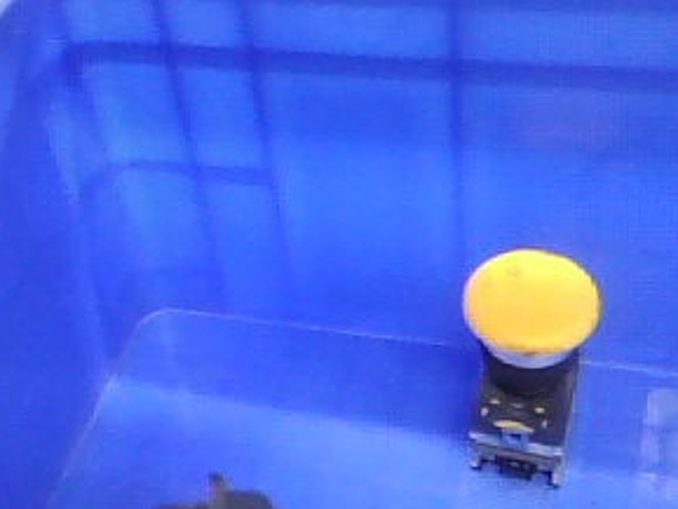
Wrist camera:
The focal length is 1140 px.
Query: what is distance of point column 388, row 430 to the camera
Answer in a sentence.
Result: Point column 388, row 430 has a depth from the camera of 0.393 m.
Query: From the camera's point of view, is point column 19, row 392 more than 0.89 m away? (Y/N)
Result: N
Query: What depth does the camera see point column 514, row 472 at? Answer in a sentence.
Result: Judging by eye, point column 514, row 472 is 0.375 m from the camera.
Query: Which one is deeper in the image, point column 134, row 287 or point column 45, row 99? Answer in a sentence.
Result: Of point column 45, row 99 and point column 134, row 287, the one sitting further away is point column 134, row 287.
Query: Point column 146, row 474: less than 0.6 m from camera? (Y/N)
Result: Y
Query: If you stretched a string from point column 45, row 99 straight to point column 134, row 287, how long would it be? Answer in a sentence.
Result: From point column 45, row 99 to point column 134, row 287 it is 0.093 m.
